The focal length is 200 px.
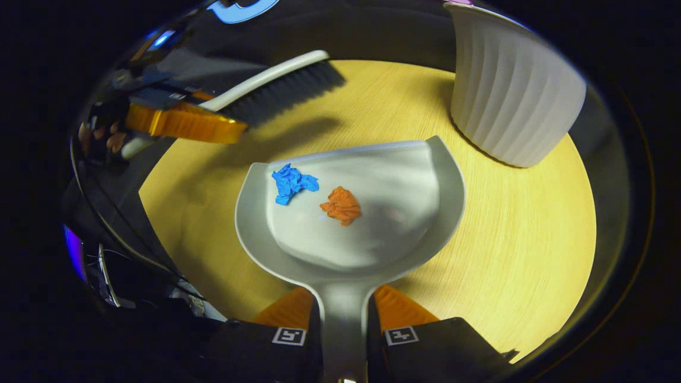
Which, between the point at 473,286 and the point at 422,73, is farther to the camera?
the point at 422,73

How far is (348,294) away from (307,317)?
1.26 inches

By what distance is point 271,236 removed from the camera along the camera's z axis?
0.531ft

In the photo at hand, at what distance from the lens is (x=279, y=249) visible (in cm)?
15.2

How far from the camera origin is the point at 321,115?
28.0cm

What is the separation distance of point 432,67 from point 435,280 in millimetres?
519

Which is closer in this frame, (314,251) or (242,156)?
(314,251)

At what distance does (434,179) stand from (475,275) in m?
0.112

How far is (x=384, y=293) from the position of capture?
104mm

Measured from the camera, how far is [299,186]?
7.09 inches

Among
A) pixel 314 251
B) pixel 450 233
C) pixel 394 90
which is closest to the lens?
pixel 450 233

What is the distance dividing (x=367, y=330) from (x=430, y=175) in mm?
148

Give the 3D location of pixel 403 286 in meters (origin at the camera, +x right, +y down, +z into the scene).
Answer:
(0.054, 0.093, 0.138)

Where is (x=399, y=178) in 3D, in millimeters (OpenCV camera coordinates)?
(54, -14, 166)

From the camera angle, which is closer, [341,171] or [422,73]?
[341,171]

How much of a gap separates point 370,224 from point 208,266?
0.688 feet

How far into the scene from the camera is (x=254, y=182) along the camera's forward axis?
176mm

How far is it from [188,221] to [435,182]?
33.8 cm

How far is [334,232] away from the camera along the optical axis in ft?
0.515

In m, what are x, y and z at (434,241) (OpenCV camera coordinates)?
(0.068, 0.041, 0.120)

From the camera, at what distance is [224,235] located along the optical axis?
0.200 meters

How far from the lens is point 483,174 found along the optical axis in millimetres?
176

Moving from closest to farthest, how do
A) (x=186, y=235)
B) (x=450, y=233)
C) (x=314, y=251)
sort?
(x=450, y=233) → (x=314, y=251) → (x=186, y=235)
